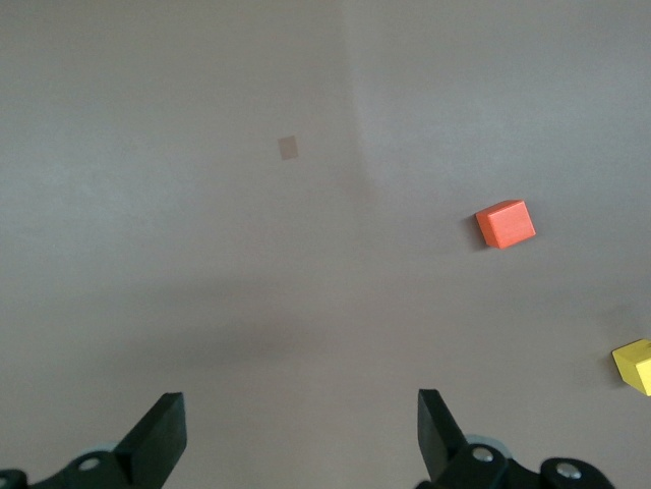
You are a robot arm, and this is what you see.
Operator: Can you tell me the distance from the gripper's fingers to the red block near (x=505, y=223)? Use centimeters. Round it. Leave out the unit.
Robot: 43
